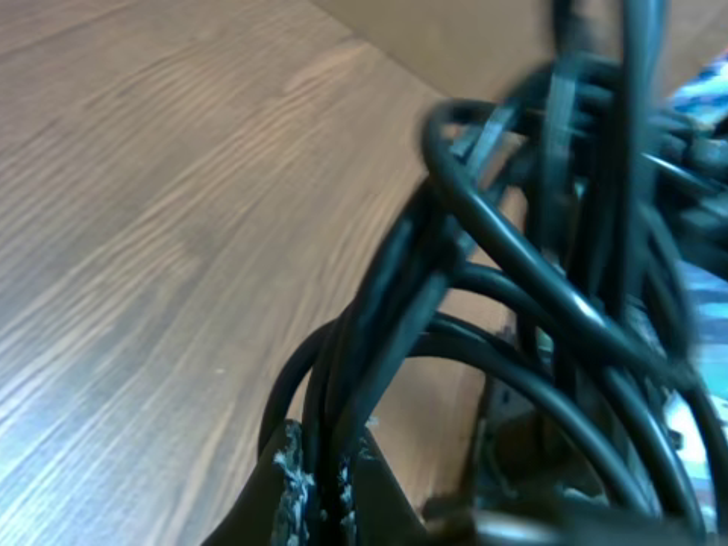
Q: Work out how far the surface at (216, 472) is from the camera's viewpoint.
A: 34.5 centimeters
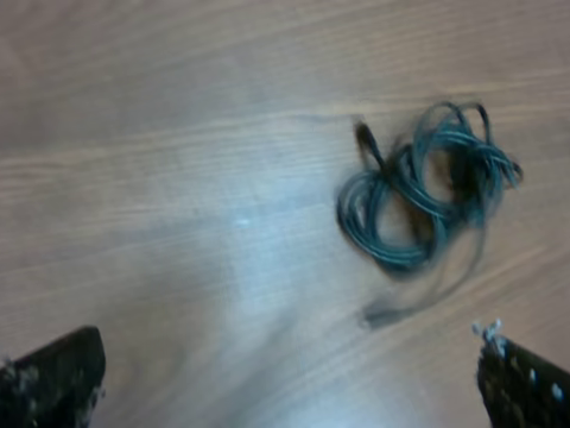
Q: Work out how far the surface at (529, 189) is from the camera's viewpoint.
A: 34.6 centimeters
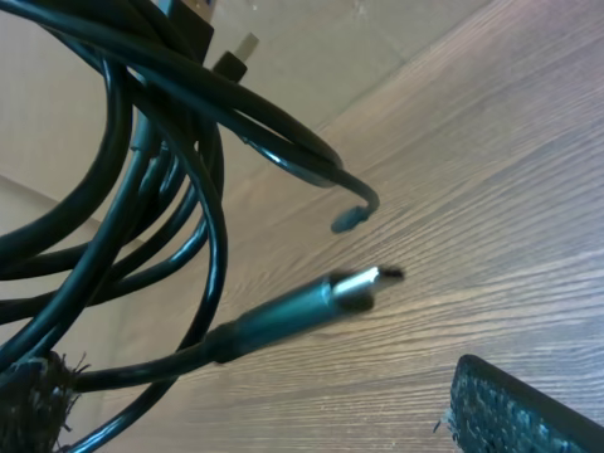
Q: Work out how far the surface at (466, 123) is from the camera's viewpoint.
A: 49.8 centimeters
